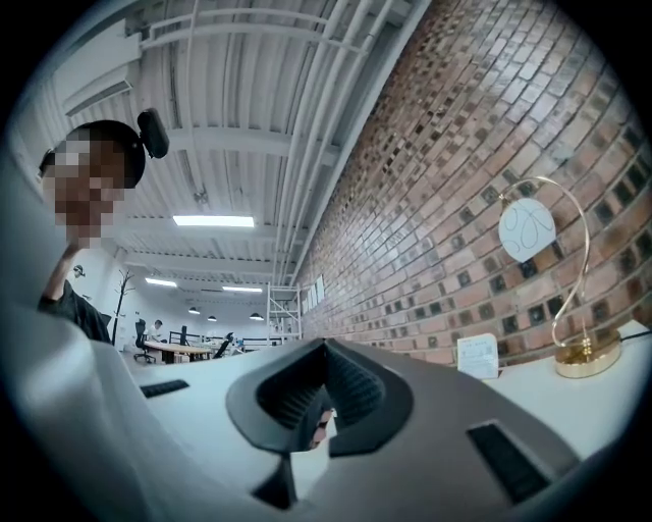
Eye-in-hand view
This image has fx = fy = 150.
Ranking the point at (312, 227) and the point at (218, 315) by depth, the farther comes out as the point at (218, 315).
Measured point to point, the point at (312, 227) and the point at (361, 204) are 1.44 metres apart.
Between the point at (337, 246) and the point at (293, 277), the distance is 2.84 metres.
Between the point at (361, 204) and the point at (293, 277), the one that comes first in depth is the point at (361, 204).
Checking the point at (267, 215) against the point at (217, 315), the farther from the camera turns out to be the point at (217, 315).
